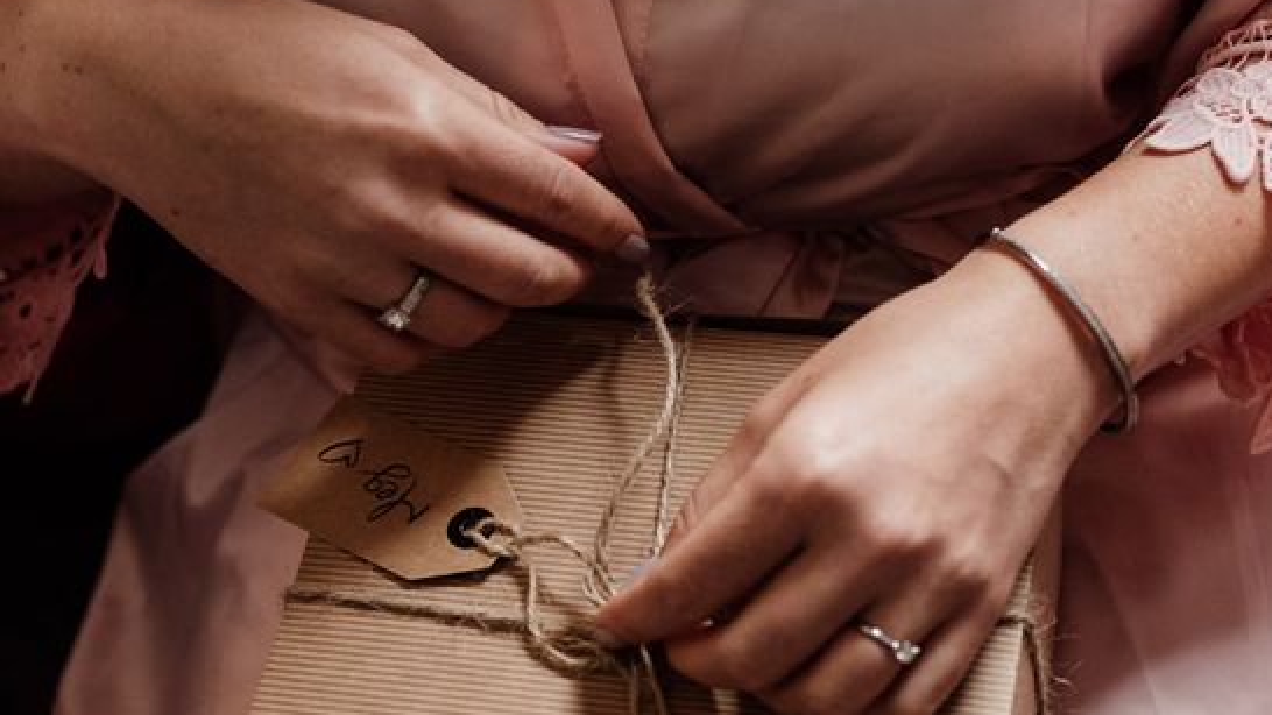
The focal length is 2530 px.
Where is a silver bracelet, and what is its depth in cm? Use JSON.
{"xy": [1082, 317], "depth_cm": 68.1}
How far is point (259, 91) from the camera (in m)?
0.67
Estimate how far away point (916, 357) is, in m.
0.66
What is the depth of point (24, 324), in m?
0.80
